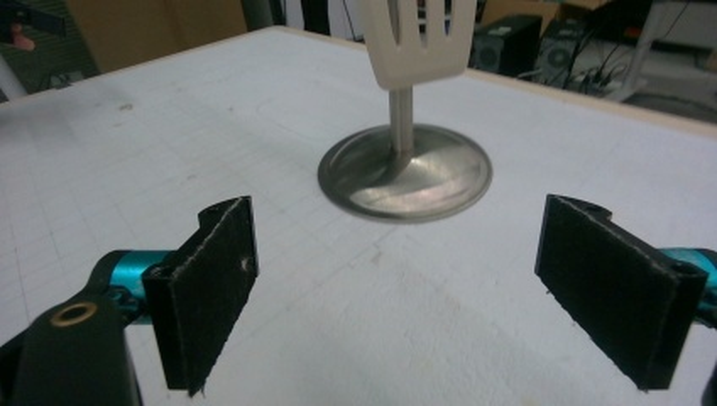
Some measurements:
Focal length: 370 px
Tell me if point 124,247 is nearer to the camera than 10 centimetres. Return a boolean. false
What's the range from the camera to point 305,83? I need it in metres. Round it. I'd say 0.48 metres.
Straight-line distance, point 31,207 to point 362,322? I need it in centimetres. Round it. My estimate is 32 centimetres.
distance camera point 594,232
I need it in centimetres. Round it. Depth: 8 centimetres.
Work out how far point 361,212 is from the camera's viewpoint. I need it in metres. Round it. 0.27 metres, roughly.
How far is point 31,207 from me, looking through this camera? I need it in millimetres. Approximately 319 millimetres.
